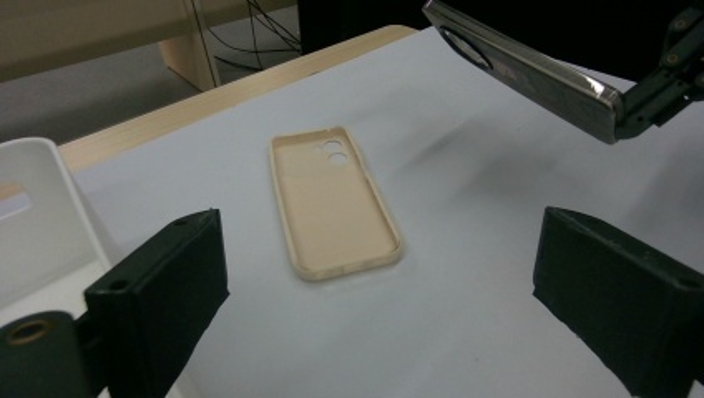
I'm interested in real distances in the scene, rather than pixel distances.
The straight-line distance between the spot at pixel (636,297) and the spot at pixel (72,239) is 31 centimetres.
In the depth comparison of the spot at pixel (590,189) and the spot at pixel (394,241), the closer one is the spot at pixel (394,241).
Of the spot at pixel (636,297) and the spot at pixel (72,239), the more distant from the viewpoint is the spot at pixel (72,239).
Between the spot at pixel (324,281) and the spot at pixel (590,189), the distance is 25 centimetres.
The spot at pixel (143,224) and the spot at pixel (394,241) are 20 centimetres apart.
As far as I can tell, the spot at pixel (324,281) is 25 centimetres from the camera.
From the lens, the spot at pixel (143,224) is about 29 centimetres away.
